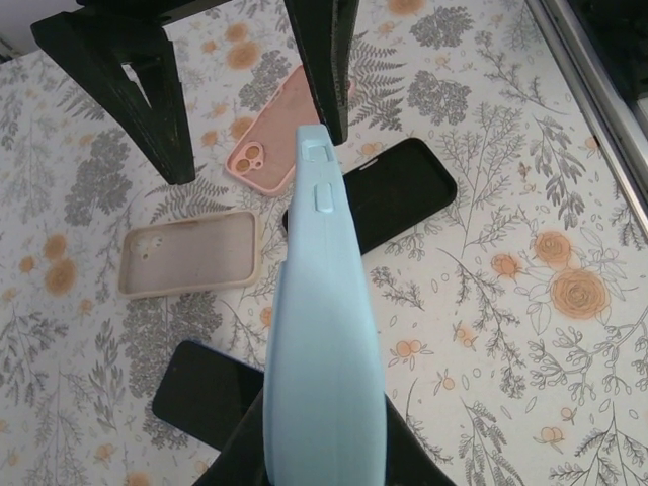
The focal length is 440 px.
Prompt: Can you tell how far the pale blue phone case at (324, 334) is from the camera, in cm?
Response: 6.3 centimeters

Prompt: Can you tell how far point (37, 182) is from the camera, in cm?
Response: 52.7 centimeters

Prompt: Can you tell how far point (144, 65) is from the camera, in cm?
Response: 20.4 centimeters

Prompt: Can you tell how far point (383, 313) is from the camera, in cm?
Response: 37.1 centimeters

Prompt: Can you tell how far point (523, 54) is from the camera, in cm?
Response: 42.7 centimeters

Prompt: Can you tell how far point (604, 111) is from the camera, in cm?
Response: 38.7 centimeters

